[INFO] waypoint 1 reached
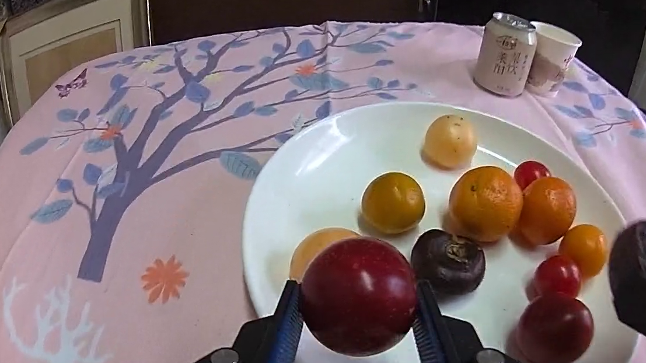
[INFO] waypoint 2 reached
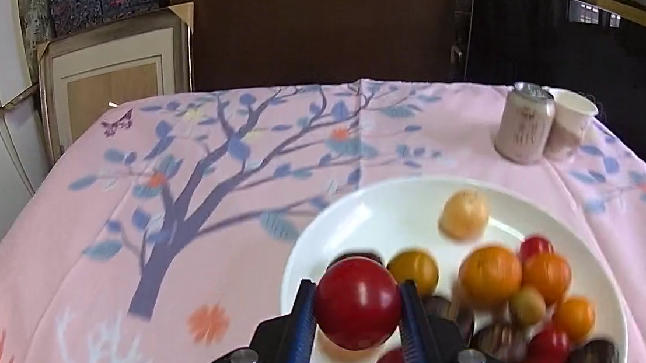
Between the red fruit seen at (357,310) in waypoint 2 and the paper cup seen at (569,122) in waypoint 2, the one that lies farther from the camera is the paper cup.
